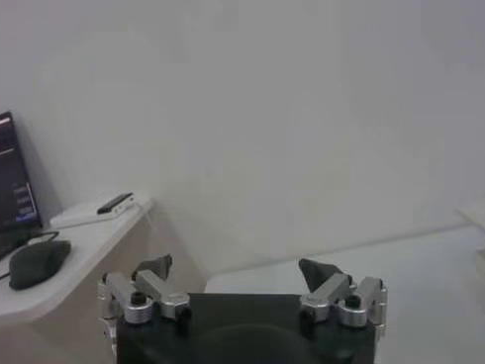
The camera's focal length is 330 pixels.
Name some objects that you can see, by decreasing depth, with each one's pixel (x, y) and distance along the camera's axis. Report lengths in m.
white box: [85, 213]; 0.619 m
black smartphone: [108, 207]; 0.599 m
black computer mouse: [34, 264]; 0.414 m

